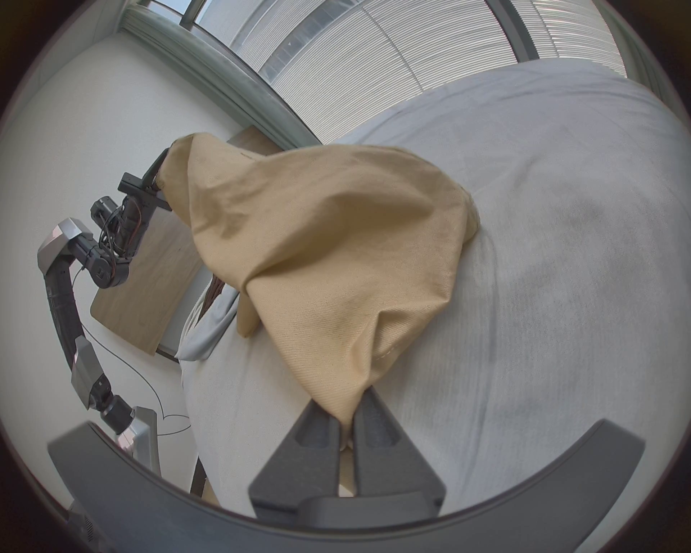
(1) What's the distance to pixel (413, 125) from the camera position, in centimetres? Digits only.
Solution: 36.1
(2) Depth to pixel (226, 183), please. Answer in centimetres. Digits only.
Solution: 11.6
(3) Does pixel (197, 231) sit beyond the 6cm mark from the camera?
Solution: yes
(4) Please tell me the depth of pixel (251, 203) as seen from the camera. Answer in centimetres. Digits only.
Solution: 11.5
